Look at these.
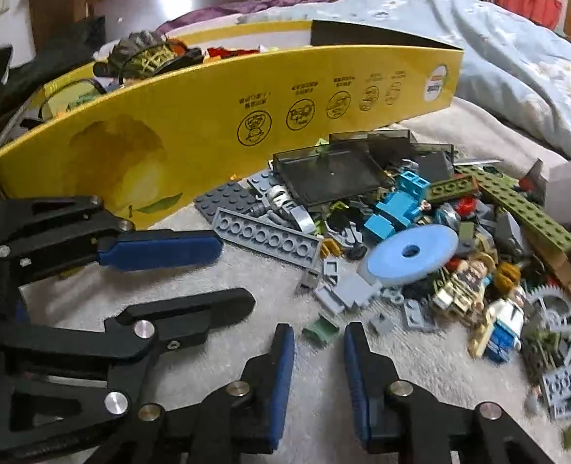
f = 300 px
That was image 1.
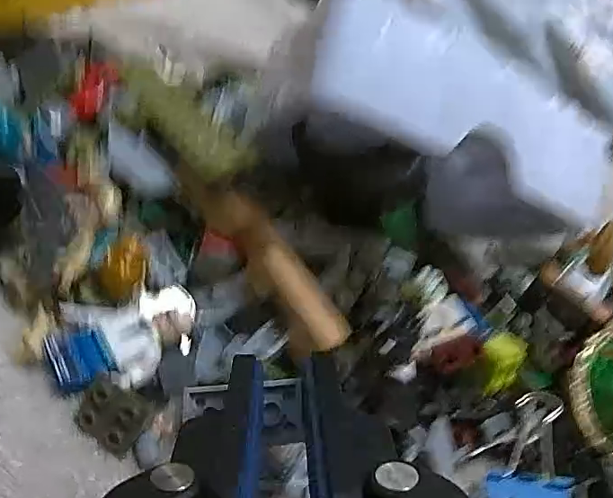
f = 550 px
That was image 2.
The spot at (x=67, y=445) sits 11.6 cm from the camera.
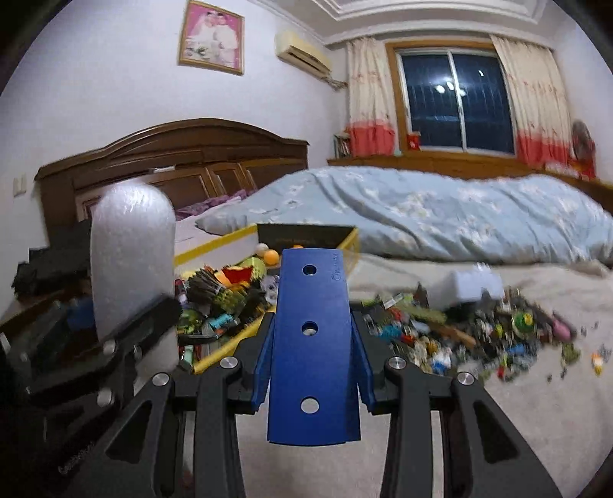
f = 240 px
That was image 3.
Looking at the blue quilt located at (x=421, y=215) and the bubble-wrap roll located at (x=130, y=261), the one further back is the blue quilt.
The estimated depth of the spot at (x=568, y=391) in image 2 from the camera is 16.5 cm.
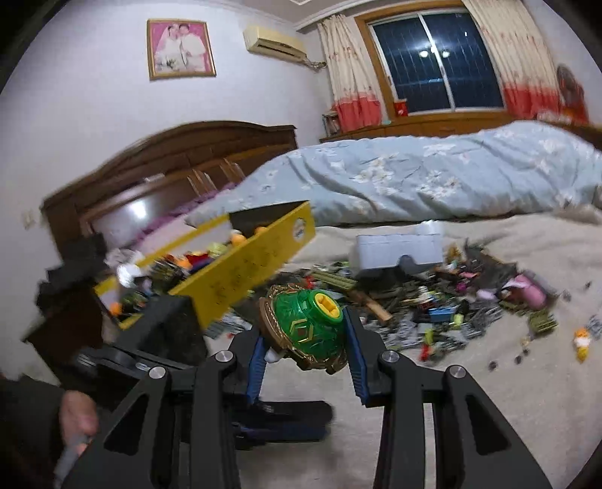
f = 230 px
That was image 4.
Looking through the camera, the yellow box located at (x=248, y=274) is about 38.4 cm away.
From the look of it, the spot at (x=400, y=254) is 25.2 cm from the camera.
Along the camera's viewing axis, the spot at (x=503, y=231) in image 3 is 46.9 cm out.
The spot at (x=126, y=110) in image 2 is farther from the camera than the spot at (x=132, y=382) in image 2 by 4.6 cm.
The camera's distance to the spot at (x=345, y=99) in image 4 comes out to 214.6 cm.
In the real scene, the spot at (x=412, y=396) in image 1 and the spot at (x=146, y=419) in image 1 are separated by 7.1 cm, point to point.
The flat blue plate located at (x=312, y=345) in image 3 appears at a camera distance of 9.8 cm.
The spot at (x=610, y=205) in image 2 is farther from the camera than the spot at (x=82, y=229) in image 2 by 14.8 cm.
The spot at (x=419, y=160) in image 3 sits 205.7 cm from the camera.
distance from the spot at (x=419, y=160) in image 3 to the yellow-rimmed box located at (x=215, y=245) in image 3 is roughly 222.1 cm
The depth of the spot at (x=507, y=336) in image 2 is 17.2 cm.
